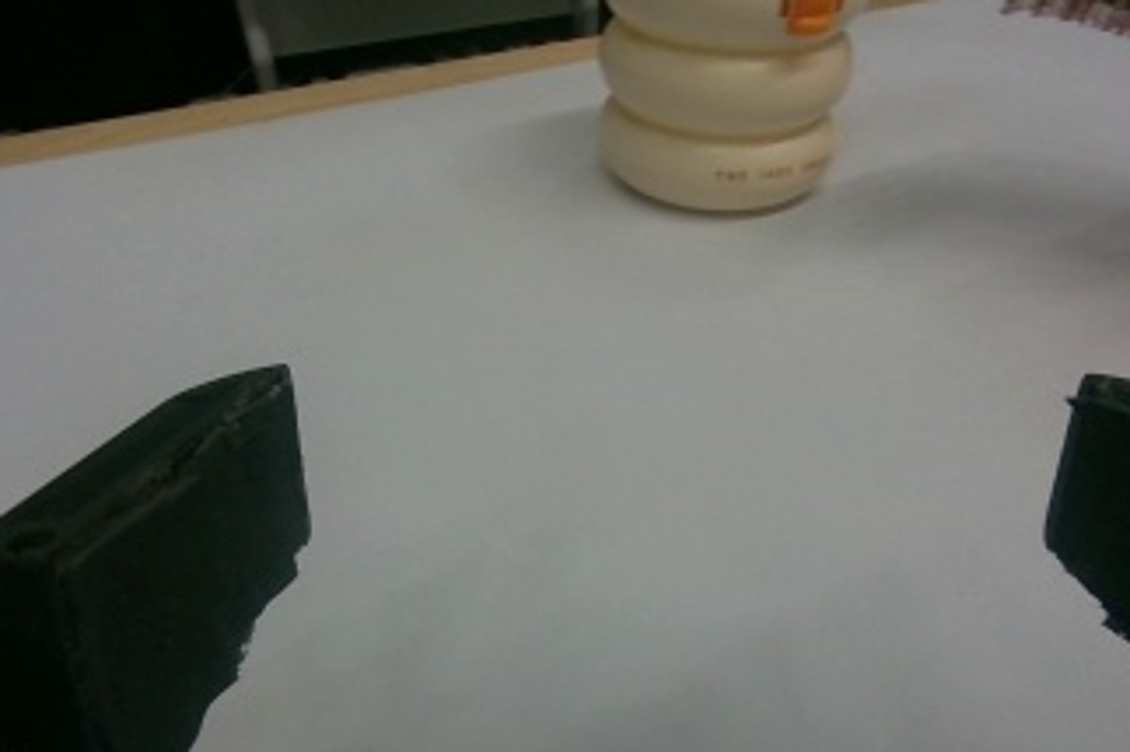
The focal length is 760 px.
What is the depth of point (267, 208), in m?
0.31
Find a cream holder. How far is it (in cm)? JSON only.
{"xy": [729, 82], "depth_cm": 27.4}
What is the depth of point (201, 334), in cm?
24.7
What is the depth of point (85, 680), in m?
0.06
